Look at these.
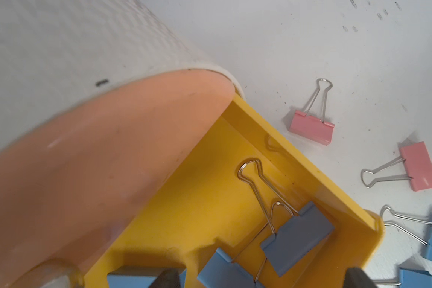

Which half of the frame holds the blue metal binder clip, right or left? right
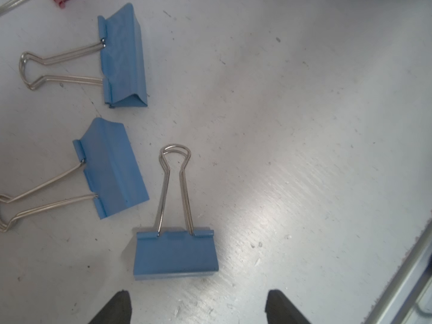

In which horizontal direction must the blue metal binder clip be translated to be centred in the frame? right
